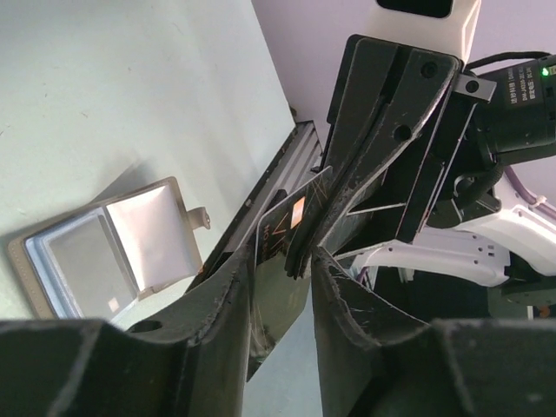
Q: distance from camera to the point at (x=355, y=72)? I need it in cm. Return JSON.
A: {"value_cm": 19.0}
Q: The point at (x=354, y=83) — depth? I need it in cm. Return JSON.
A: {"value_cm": 18.9}
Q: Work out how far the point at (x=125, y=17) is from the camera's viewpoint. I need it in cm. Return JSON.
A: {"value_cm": 37.3}
